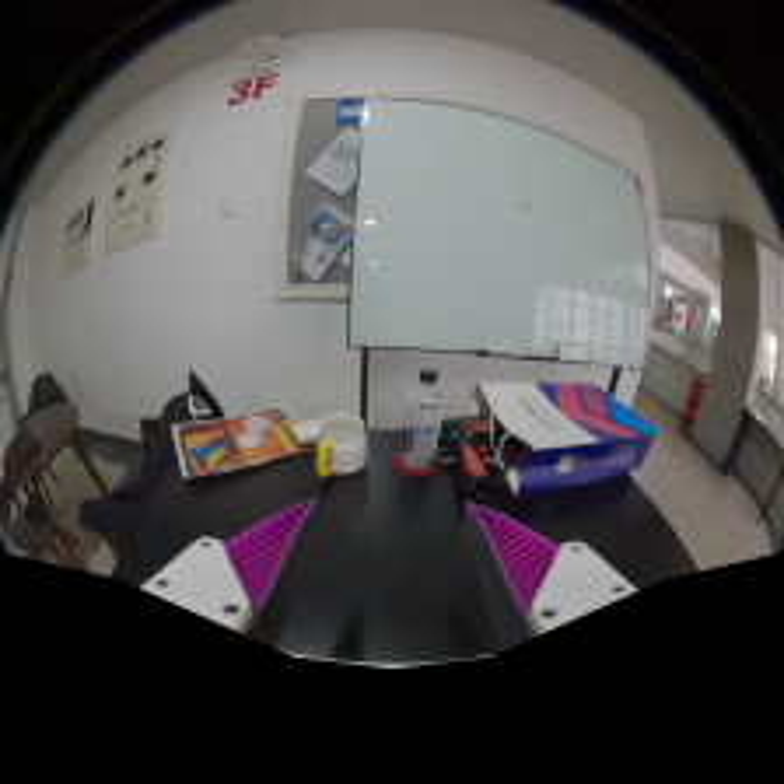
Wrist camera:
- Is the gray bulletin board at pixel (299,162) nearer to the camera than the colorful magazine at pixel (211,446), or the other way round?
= colorful magazine
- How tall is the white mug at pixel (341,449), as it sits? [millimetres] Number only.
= 83
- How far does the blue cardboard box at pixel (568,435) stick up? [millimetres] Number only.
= 111
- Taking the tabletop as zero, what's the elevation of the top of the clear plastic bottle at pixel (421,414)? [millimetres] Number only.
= 179
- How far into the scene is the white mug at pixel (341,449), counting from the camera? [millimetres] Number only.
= 511
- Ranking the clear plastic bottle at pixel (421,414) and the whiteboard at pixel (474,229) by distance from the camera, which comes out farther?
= whiteboard
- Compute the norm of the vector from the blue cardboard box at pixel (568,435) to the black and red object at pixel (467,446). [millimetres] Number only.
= 204
